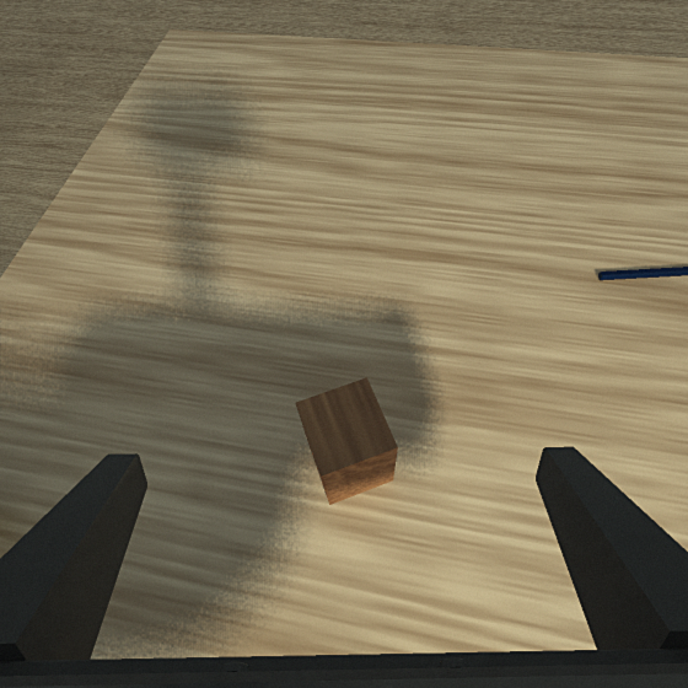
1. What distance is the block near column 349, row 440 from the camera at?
~195 millimeters
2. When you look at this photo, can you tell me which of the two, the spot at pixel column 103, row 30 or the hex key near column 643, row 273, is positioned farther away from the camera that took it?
the spot at pixel column 103, row 30
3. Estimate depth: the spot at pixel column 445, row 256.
~302 millimeters
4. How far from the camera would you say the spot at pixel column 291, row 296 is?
~292 millimeters
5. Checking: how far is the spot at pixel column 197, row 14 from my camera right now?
~1899 millimeters
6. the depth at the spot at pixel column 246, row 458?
~243 millimeters
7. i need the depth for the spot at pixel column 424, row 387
~258 millimeters
